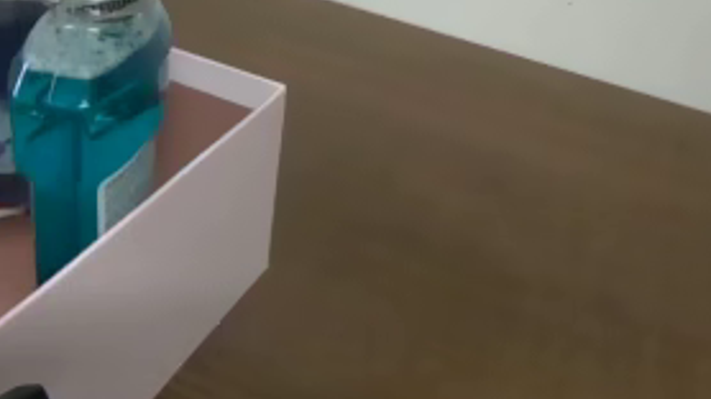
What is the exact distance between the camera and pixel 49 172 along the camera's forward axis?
25.4 centimetres

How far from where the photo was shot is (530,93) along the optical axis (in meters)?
0.568

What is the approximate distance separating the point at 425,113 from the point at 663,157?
15.8 cm

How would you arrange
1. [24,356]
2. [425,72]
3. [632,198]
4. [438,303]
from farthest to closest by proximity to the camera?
[425,72] → [632,198] → [438,303] → [24,356]

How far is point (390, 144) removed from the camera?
0.486 m

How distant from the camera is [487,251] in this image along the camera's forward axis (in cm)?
41.3

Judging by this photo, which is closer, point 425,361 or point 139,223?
point 139,223

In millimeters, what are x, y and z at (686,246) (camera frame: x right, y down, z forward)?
(182, 26, 440)

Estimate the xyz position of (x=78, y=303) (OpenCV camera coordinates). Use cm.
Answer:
(-7.4, 2.8, 24.1)

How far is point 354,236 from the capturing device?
41.0cm

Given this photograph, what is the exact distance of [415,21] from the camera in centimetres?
64.1

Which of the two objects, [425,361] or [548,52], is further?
[548,52]

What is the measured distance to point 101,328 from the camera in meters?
0.259

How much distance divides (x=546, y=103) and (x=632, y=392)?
0.853 feet

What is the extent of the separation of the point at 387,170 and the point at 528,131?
0.372ft

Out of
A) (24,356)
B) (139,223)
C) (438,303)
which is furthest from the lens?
(438,303)

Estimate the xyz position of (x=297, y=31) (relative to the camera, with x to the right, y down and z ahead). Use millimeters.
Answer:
(-39, -121, 598)

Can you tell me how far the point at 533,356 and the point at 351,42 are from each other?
1.025 ft

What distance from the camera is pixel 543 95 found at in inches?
22.47

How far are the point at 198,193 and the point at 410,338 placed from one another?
12.0 centimetres

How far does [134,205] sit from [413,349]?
13.6cm

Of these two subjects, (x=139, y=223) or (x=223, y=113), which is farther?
(x=223, y=113)

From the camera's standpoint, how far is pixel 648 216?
0.459 metres
